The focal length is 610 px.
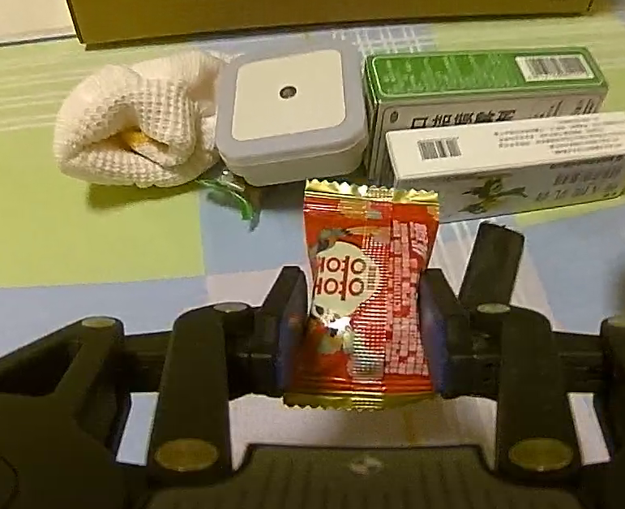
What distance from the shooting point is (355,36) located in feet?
1.125

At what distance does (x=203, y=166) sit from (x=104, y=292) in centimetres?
7.5

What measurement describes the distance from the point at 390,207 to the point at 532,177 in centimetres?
11.7

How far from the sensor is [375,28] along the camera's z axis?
34.7 cm

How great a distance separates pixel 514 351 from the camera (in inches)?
3.58

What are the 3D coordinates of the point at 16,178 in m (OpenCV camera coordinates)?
(-0.153, -0.033, 0.284)

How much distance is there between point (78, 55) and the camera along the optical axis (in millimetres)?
329

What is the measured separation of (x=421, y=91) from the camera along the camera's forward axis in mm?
246

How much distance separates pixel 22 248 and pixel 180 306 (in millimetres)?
84

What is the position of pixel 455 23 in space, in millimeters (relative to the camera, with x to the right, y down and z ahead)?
(89, -143, 351)

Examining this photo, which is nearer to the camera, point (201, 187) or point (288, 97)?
point (288, 97)

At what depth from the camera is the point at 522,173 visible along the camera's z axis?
0.833 feet

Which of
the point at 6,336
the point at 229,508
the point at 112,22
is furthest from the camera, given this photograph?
the point at 112,22

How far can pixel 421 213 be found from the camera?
17.0 cm

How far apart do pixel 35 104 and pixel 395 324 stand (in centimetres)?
25.6

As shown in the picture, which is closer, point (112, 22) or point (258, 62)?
point (258, 62)

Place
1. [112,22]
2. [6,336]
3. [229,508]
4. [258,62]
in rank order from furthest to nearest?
1. [112,22]
2. [258,62]
3. [6,336]
4. [229,508]

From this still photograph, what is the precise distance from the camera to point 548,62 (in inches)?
10.14

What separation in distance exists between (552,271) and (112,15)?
27.2 centimetres

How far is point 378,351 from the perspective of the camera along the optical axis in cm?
15.2

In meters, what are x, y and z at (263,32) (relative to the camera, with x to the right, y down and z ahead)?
(-0.031, -0.130, 0.341)
